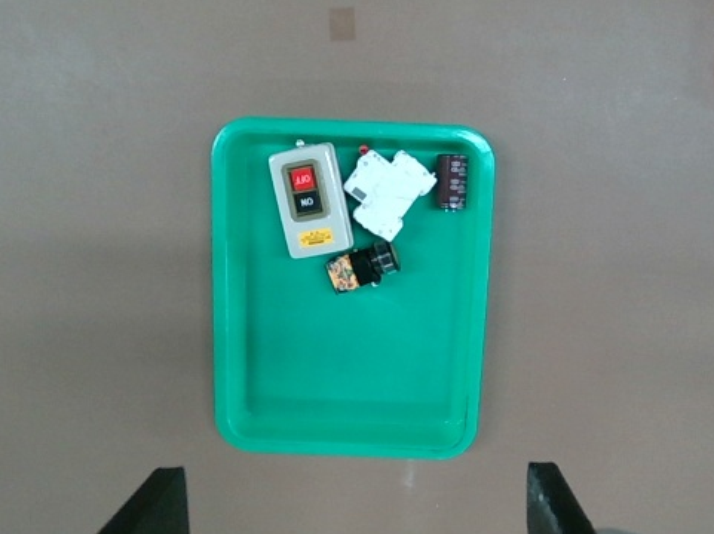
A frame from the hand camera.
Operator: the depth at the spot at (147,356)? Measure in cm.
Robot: 61.3 cm
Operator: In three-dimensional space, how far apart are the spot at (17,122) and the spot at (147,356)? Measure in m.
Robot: 0.262 m
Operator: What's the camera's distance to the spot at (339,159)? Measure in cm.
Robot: 54.9 cm
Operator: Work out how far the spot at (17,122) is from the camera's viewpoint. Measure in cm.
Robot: 57.3 cm
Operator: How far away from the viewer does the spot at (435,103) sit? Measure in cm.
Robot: 54.1 cm
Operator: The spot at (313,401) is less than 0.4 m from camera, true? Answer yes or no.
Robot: No
